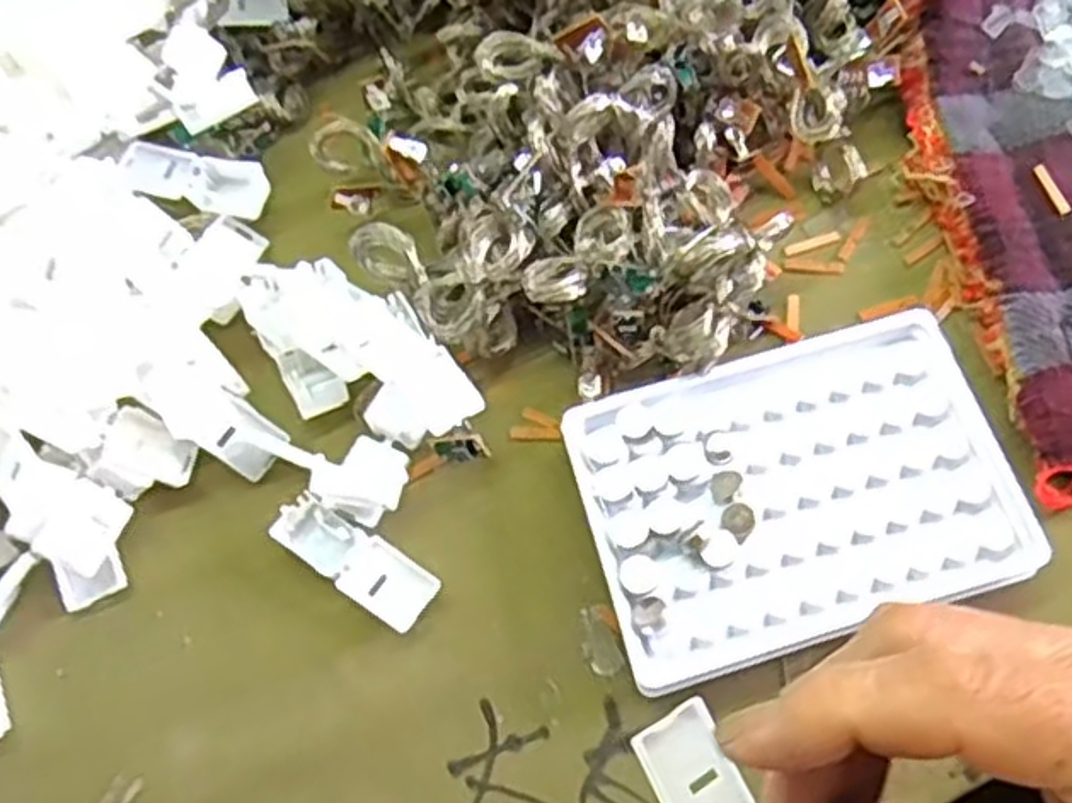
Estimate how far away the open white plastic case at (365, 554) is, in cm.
32.2
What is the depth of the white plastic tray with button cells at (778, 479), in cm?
32.0
